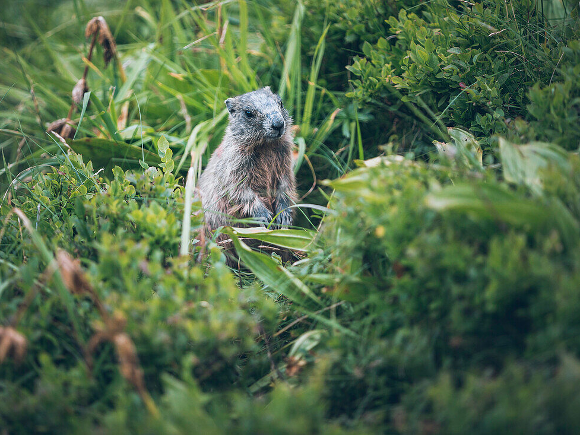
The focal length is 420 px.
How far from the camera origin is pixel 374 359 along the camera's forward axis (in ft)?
6.04

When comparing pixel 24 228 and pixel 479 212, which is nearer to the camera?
pixel 479 212

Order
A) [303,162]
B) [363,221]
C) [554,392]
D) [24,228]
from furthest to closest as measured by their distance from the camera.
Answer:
[303,162] > [24,228] > [363,221] > [554,392]

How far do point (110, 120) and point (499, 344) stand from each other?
331 cm

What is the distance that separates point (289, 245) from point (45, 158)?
2.62 metres

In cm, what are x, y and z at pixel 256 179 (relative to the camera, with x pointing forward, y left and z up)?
(383, 31, 34)

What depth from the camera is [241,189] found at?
3.71 m

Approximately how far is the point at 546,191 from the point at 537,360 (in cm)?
72

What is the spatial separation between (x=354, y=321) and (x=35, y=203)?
2103 millimetres

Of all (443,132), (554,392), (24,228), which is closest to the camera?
(554,392)

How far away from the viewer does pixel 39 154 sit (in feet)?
13.2

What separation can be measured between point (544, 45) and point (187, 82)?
10.4 feet

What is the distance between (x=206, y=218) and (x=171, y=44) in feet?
7.09

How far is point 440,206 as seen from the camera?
1.59 metres

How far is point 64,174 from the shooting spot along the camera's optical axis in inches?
112

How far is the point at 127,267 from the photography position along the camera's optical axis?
6.83 feet

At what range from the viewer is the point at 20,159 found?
4.15 meters

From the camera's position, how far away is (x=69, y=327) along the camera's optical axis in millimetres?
1980

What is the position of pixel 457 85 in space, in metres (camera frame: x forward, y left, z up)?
(3.02, -1.21, 0.95)

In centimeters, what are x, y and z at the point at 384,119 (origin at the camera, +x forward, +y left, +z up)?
(378, -85, 88)

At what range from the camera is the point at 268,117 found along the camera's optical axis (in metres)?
3.53

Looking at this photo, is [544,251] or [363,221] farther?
[363,221]

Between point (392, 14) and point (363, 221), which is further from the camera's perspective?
point (392, 14)
